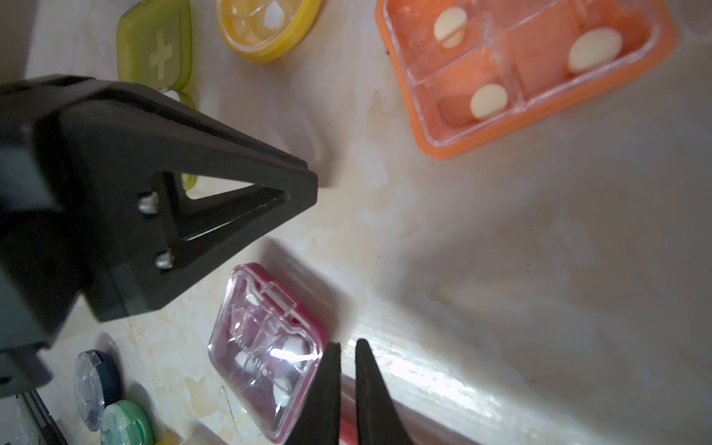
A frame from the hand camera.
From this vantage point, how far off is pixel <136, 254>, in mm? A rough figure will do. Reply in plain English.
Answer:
The camera sees pixel <136, 254> at a depth of 88 mm.
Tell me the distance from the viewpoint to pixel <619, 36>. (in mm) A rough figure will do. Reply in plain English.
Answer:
The camera sees pixel <619, 36> at a depth of 71 mm.
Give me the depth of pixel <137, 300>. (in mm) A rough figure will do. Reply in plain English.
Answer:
The range from the camera to pixel <137, 300> is 94 mm.
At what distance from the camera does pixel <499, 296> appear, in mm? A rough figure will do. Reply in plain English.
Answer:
From the lens, pixel <499, 296> is about 98 mm away.
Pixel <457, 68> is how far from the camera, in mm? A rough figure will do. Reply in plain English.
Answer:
The range from the camera to pixel <457, 68> is 94 mm.
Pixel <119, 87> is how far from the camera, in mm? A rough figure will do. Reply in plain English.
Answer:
Seen from the camera, pixel <119, 87> lies at a depth of 99 mm.
